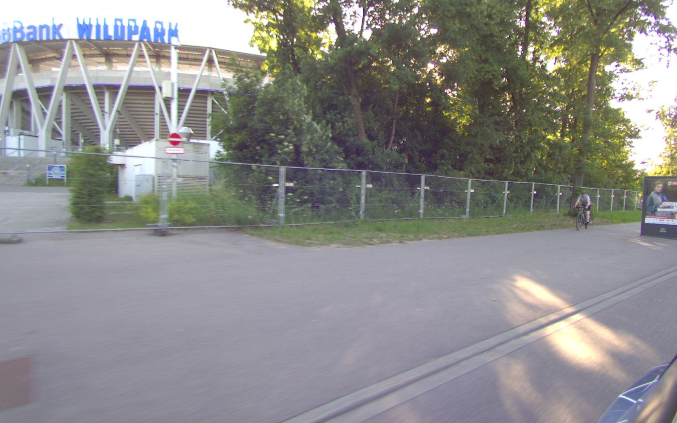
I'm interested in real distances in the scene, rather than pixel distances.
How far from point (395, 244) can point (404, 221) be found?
5.22 m

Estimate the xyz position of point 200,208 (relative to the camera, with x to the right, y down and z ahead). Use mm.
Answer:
(-4413, -100, 12217)

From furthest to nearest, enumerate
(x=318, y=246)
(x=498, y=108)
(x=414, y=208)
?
(x=498, y=108) → (x=414, y=208) → (x=318, y=246)

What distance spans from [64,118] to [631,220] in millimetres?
77565

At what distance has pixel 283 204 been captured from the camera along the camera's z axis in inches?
476

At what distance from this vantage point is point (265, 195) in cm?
1383

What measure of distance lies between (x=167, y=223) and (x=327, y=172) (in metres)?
6.33

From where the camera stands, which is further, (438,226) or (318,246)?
(438,226)

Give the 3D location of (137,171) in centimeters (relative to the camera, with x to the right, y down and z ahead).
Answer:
(-1112, -213, 2093)

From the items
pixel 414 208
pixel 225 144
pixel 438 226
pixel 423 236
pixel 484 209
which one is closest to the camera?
pixel 423 236

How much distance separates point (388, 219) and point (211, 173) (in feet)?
45.3

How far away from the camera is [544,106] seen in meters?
27.4

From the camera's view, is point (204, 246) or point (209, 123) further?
point (209, 123)

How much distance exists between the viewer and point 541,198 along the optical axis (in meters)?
27.5

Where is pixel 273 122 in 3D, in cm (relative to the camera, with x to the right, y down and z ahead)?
(-232, -306, 1376)

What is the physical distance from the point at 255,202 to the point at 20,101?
286ft

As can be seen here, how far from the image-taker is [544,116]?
91.2 ft

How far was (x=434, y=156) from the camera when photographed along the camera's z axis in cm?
2316

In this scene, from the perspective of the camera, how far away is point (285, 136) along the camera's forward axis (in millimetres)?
13645

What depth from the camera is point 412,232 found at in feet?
41.9

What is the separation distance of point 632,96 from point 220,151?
35.7 metres

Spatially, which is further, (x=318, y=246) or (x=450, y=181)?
(x=450, y=181)

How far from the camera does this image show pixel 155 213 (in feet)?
35.9
